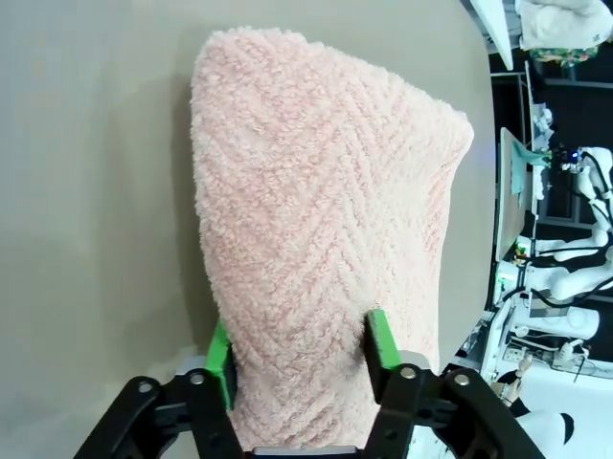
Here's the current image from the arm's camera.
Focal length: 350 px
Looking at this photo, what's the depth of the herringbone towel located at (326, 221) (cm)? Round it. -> Roughly 12 cm.
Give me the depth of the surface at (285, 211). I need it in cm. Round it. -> Roughly 12 cm.
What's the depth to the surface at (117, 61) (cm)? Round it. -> Roughly 11 cm.
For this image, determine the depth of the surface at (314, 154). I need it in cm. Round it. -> Roughly 12 cm.
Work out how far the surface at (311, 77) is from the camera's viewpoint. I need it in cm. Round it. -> Roughly 11 cm.
